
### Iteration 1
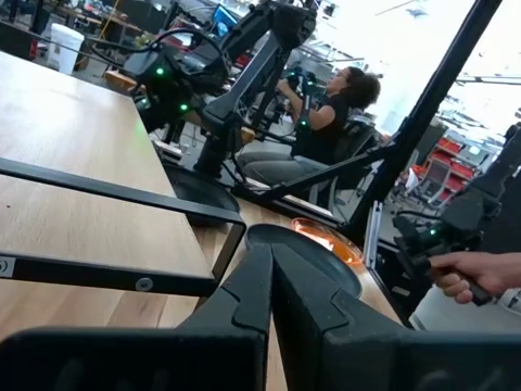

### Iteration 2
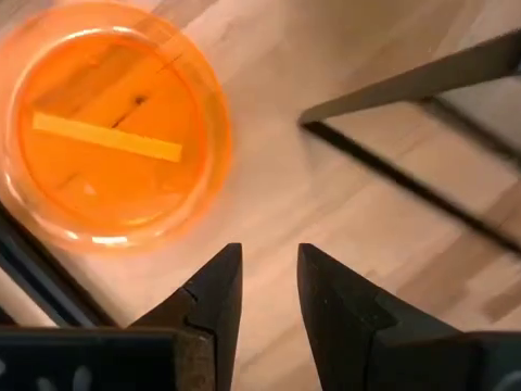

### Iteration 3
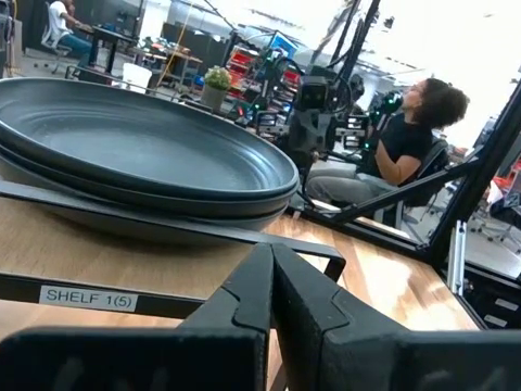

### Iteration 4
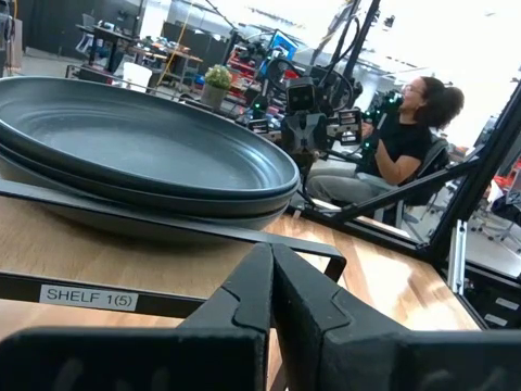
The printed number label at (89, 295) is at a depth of 139 millimetres.
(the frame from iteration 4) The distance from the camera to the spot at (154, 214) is 155 millimetres.
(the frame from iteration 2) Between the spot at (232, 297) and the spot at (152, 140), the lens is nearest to the spot at (232, 297).
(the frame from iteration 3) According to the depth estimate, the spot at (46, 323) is 292 millimetres from the camera.
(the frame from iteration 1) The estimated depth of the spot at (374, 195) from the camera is 842 millimetres.
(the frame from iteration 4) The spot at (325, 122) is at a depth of 581 millimetres.
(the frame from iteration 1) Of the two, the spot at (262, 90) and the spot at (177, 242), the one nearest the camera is the spot at (177, 242).
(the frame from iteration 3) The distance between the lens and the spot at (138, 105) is 303 millimetres.
